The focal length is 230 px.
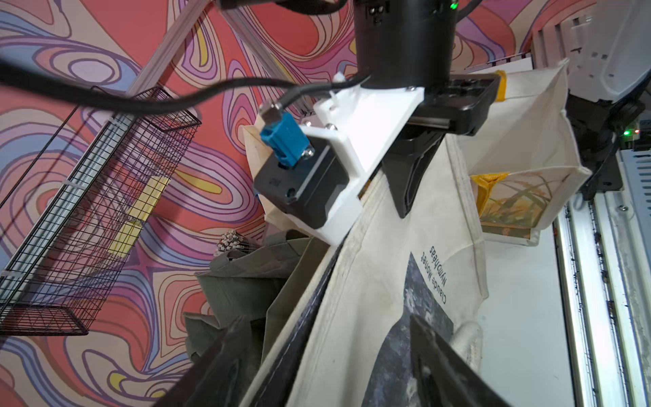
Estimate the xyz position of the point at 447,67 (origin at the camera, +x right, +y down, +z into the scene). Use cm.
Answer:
(7.2, -7.4, 13.6)

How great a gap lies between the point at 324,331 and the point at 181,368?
0.694m

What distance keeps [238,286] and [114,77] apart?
49.7cm

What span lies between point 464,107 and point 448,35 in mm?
44

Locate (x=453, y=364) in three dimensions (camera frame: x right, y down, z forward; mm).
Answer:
(37, 45, 66)

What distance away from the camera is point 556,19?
0.528 meters

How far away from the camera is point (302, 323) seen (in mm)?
103

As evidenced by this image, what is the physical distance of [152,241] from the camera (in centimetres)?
54.0

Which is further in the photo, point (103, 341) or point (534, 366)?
point (103, 341)

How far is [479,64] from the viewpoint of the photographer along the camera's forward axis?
646 mm

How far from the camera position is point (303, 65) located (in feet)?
2.607

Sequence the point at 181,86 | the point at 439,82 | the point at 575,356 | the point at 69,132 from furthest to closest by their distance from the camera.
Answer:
the point at 181,86 → the point at 69,132 → the point at 575,356 → the point at 439,82

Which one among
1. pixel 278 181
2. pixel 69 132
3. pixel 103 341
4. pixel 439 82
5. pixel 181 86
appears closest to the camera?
pixel 278 181

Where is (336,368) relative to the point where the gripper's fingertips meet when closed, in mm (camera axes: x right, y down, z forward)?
(5, 28, 19)

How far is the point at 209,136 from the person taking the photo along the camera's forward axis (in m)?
0.653

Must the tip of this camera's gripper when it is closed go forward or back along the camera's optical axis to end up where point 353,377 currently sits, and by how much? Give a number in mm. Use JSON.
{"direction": "forward", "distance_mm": 30}

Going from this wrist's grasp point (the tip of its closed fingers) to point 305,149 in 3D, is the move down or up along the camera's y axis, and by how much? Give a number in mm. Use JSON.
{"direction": "up", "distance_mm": 70}

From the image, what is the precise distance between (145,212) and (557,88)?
60.8cm

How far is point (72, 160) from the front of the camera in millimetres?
437

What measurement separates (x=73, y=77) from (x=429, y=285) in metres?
0.696

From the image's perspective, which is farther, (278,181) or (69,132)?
(69,132)

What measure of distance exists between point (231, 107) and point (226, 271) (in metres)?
0.531

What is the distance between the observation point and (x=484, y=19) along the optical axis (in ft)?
1.840

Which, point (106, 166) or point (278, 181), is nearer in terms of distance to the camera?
point (278, 181)

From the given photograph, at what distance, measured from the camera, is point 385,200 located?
6.36 inches

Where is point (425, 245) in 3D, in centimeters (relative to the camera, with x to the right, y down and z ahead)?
(9.4, 4.1, 21.8)

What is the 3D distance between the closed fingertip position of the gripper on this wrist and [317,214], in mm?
45
